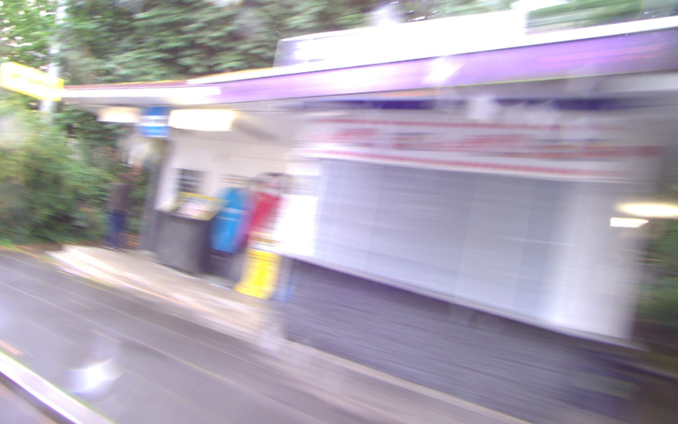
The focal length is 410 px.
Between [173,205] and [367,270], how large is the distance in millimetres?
5720

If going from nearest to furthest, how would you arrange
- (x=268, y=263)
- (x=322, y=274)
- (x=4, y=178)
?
(x=322, y=274) < (x=268, y=263) < (x=4, y=178)

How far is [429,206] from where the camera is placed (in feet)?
14.2

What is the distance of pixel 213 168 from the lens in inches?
358

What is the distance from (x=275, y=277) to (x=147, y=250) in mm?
4133

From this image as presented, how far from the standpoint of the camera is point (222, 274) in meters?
8.38

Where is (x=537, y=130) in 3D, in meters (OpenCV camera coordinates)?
(1.84, -0.72, 3.84)

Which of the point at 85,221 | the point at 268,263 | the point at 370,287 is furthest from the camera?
the point at 85,221

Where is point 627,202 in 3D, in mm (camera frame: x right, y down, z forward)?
(3326, -104, 4756)

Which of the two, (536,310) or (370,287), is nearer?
(536,310)

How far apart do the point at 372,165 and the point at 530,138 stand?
5.53 feet

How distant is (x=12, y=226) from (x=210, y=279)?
211 inches

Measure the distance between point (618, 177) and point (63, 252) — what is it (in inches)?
374

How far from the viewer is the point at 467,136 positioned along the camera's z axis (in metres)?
4.23

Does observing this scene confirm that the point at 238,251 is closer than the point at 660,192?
No

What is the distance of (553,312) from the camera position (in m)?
3.58

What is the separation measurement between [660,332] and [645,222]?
232 centimetres

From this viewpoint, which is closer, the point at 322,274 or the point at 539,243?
the point at 539,243

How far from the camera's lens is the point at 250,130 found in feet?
22.8

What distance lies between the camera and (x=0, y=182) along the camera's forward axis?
28.0 feet

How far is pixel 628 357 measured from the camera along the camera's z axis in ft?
23.1

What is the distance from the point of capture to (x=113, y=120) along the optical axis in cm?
751

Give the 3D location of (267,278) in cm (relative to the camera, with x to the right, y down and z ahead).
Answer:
(-131, 117, 745)
